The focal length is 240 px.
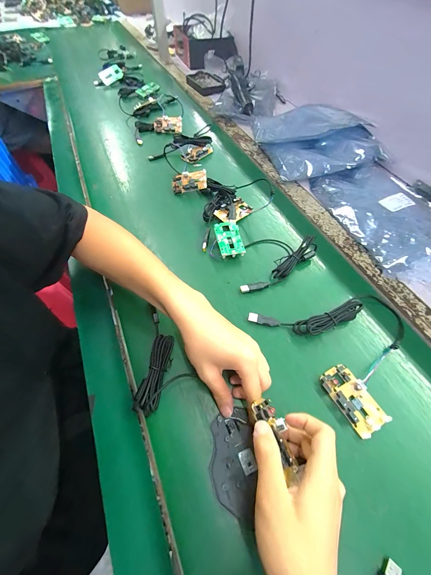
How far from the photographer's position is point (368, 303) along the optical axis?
0.381 meters

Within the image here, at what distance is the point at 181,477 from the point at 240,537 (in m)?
0.077

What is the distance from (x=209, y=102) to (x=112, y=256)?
79.0 centimetres

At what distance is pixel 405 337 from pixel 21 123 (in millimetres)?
1858

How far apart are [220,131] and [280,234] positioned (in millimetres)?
459

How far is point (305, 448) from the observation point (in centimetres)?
25.6

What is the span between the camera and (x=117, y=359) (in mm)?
340

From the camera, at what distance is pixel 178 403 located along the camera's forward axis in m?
0.305

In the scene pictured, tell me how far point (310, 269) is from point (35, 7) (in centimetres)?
270.2

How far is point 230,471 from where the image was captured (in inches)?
10.56

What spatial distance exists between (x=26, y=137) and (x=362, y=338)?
1.799 metres

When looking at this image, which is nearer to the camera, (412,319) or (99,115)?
(412,319)

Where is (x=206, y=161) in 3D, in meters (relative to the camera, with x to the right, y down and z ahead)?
(-0.024, -0.326, 0.614)

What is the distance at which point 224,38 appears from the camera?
1.017 m

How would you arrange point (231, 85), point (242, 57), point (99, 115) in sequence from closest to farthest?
point (99, 115), point (231, 85), point (242, 57)

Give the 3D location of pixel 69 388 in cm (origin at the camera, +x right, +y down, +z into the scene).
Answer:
(-23.8, 16.4, 39.3)

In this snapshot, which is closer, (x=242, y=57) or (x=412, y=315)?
(x=412, y=315)

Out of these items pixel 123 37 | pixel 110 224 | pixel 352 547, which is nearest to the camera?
pixel 352 547

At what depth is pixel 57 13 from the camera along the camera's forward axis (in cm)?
161.3

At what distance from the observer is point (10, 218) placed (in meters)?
0.257

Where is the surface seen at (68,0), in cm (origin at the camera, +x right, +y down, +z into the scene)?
(-102.2, -199.8, 164.9)

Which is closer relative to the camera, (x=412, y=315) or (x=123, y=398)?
(x=123, y=398)

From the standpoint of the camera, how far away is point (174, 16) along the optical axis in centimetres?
151.6
